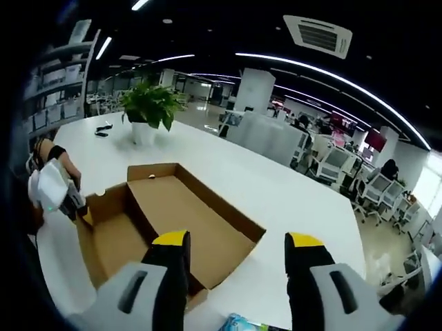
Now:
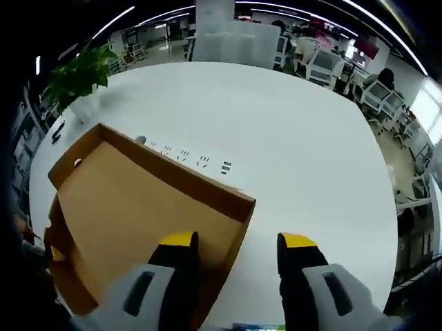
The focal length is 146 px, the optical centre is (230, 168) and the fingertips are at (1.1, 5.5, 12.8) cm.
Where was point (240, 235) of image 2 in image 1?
[249, 248]
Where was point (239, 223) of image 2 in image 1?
[252, 242]
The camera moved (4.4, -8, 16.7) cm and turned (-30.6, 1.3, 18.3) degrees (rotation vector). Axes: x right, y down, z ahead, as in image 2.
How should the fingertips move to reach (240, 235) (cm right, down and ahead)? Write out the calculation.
Match in image 1: (249, 248)
Lens distortion: too large to triangulate
Depth by eye ≈ 12.0 cm
Right of the camera ≈ 0.8 cm
Down from the camera ≈ 5.9 cm
Offset = (right, down, depth) − fingertips = (0.8, 5.9, 12.0) − (1.1, 5.5, 12.8) = (-0.3, 0.4, -0.8) cm
Would closing now pinch that exact spot? yes
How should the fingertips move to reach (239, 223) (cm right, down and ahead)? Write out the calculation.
Match in image 1: (252, 242)
Lens distortion: too large to triangulate
Depth by eye ≈ 14.0 cm
Right of the camera ≈ 0.9 cm
Down from the camera ≈ 5.5 cm
Offset = (right, down, depth) − fingertips = (0.9, 5.5, 14.0) − (1.1, 5.5, 12.8) = (-0.2, 0.0, 1.2) cm
Would closing now pinch that exact spot? maybe
